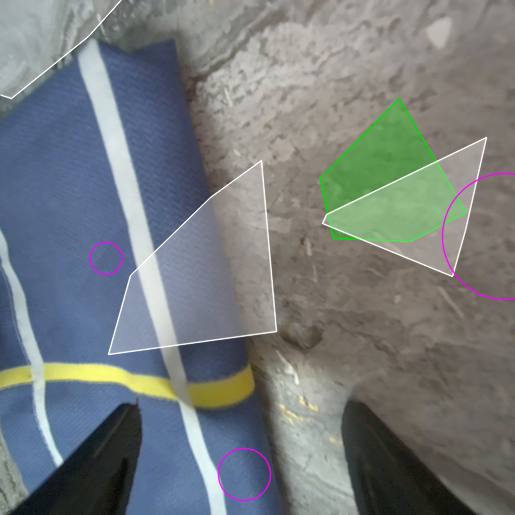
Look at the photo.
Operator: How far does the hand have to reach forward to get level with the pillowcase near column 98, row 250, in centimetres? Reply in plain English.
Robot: I'd say 3 cm.
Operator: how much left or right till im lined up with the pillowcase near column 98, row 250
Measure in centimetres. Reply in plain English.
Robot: Close to 6 cm to the left.
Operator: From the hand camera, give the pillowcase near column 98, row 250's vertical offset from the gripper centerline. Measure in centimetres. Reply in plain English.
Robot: Should be 4 cm up.
